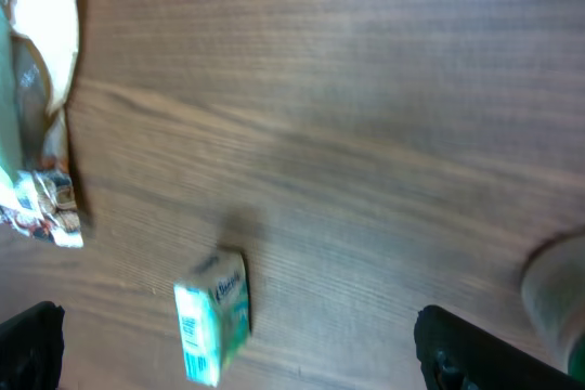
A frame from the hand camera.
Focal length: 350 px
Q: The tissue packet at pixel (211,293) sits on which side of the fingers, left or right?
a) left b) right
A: a
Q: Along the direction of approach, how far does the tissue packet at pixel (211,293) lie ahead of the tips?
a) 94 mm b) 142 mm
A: a
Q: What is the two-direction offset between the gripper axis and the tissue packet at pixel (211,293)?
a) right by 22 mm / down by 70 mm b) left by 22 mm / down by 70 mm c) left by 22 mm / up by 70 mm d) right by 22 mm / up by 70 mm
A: b
